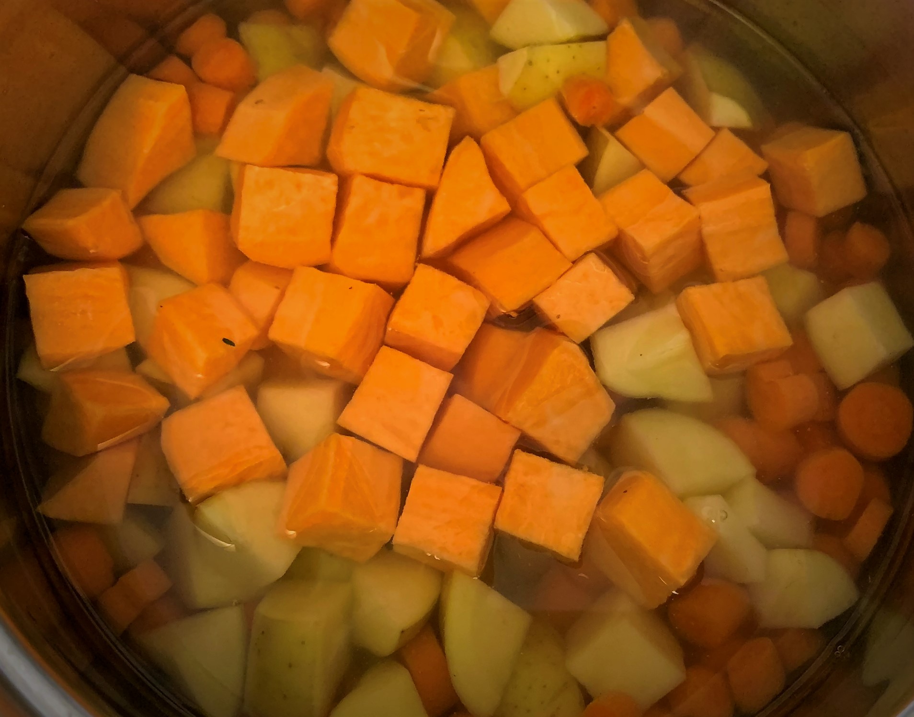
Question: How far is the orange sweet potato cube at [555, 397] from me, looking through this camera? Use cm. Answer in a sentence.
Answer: The distance between the lens and the orange sweet potato cube at [555, 397] is 23.6 cm.

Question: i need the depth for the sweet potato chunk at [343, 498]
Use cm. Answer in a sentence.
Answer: In camera coordinates, the sweet potato chunk at [343, 498] has a depth of 22.0 cm.

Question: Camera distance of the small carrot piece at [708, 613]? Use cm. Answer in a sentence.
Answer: The camera is separated from the small carrot piece at [708, 613] by 23.5 cm.

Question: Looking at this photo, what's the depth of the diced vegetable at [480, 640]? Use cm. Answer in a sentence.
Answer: Relative to the camera, the diced vegetable at [480, 640] sits at a depth of 23.0 cm.

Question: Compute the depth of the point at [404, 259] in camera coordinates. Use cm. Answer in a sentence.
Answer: The point at [404, 259] appears at a camera distance of 24.3 cm.

